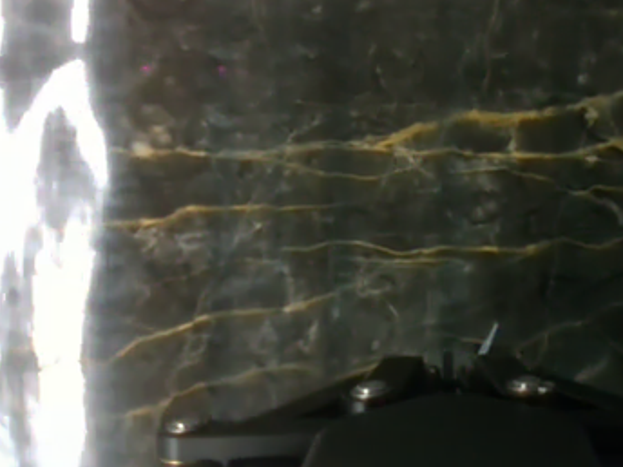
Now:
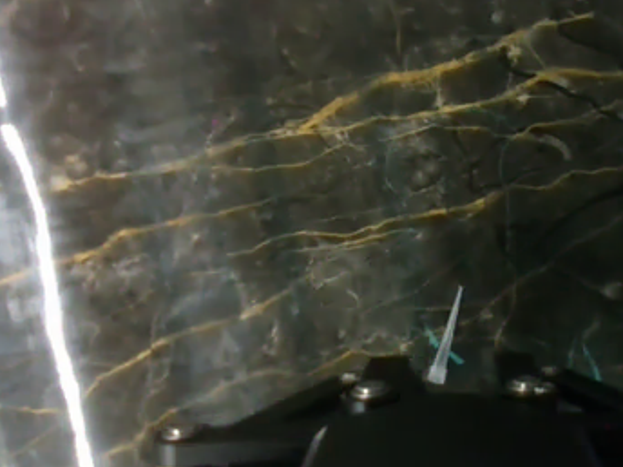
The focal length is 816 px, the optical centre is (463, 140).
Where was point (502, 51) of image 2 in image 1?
[581, 111]
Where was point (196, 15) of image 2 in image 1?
[304, 21]
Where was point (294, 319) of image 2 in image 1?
[333, 322]
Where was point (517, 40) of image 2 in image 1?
[596, 104]
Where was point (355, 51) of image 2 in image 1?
[444, 84]
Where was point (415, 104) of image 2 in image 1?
[489, 144]
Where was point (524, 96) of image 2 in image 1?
[592, 158]
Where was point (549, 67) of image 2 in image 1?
[622, 136]
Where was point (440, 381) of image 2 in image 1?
hidden
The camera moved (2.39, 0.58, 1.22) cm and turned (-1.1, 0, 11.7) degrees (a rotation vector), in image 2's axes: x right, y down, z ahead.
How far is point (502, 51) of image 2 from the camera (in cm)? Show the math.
In image 1: (581, 111)
Lens distortion: small
Corrected for the turn = (581, 111) rotated by (1.1, 0, -11.7) degrees = (571, 72)
Disparity in x = 571 - 502 = 69 px
Pixels from centre = 571 - 463 = 108 px
Depth = (focal length * move right - pixels from centre * move ahead) / disparity = (816 * 2.39 - 108 * 1.22) / 69 = (1950.24 - 131.76) / 69 = 1818.48 / 69 = 26.4 cm
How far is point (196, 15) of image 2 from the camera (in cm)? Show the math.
In image 1: (304, 21)
Lens distortion: small
Corrected for the turn = (304, 21) rotated by (1.1, 0, -11.7) degrees = (281, 40)
Disparity in x = 281 - 196 = 85 px
Pixels from centre = 281 - 463 = -182 px
Depth = (focal length * move right - pixels from centre * move ahead) / disparity = (816 * 2.39 - (-182) * 1.22) / 85 = (1950.24 - (-222.04)) / 85 = 2172.28 / 85 = 25.6 cm
